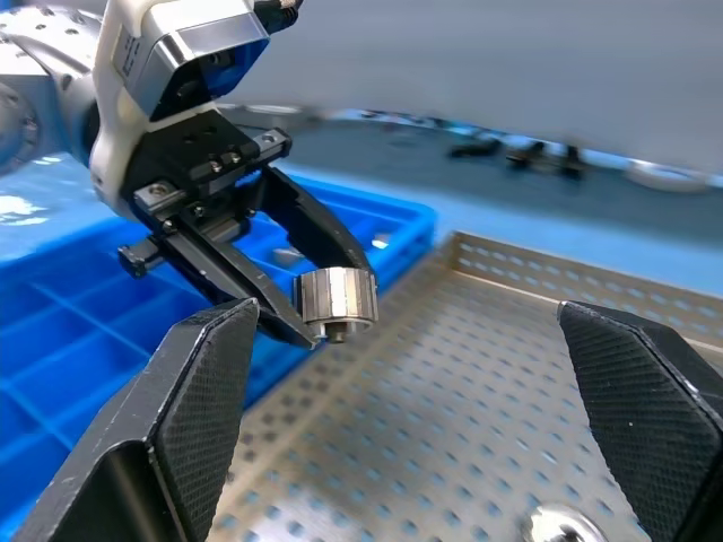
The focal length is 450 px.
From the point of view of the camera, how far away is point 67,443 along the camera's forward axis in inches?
8.45

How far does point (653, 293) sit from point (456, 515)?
226mm

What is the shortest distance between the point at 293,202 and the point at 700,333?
303mm

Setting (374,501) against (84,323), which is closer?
(374,501)

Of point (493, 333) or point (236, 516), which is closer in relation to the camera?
point (236, 516)

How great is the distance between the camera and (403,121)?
3.035 ft

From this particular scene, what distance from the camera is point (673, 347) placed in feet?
0.239

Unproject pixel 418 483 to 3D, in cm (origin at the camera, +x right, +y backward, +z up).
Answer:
(3.2, -23.2, -11.0)

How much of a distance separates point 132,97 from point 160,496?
6.17 inches

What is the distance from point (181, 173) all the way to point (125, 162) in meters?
0.028

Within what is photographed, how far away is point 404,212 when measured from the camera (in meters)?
0.400

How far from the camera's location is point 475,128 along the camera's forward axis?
0.828 meters

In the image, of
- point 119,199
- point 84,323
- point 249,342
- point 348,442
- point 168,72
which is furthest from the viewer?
point 84,323

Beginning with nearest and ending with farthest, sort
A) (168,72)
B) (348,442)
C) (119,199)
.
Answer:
(168,72) → (119,199) → (348,442)

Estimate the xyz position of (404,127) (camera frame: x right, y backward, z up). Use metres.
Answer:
(0.098, -0.905, 0.296)

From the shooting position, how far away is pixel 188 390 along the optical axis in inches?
2.62

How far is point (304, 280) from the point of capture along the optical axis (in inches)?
7.54

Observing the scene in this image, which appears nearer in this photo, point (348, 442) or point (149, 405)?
point (149, 405)

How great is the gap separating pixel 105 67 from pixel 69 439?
6.84 inches

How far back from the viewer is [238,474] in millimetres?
236

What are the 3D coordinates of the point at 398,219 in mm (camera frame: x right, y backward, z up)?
(38, -405, 48)

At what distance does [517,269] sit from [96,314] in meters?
0.333

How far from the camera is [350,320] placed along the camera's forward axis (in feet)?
0.629
